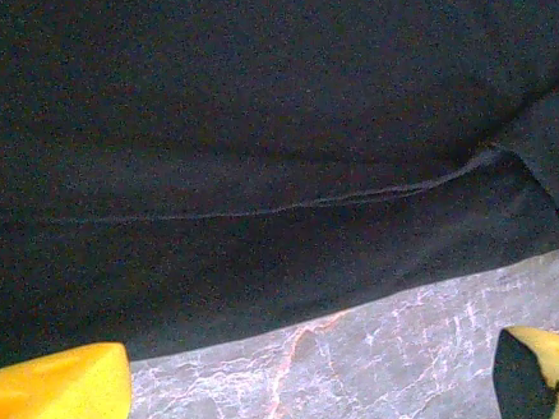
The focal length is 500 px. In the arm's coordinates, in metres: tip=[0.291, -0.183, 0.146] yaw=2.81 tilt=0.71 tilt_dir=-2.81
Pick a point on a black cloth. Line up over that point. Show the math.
Black cloth: at (238, 100)
Where the gripper would land: (132, 246)
Gap right in the image ≈ 0.048 m
Gap up in the image ≈ 0.061 m
Image right, in the arm's axes = (cos(yaw), sin(yaw)) = (cos(2.81), sin(2.81)) = (-0.946, 0.326)
Image up, in the arm's axes = (-sin(yaw), cos(yaw)) = (-0.326, -0.946)
Move = gap right × image right + gap up × image up = 0.048 × (-0.946, 0.326) + 0.061 × (-0.326, -0.946) = (-0.065, -0.042) m
Target = tip + move = (0.291, -0.183) + (-0.065, -0.042) = (0.226, -0.225) m
Distance to move = √((-0.065)² + (-0.042)²) = 0.077 m
Lined up already (within 0.02 m)? 0.077 ≥ 0.02, so no
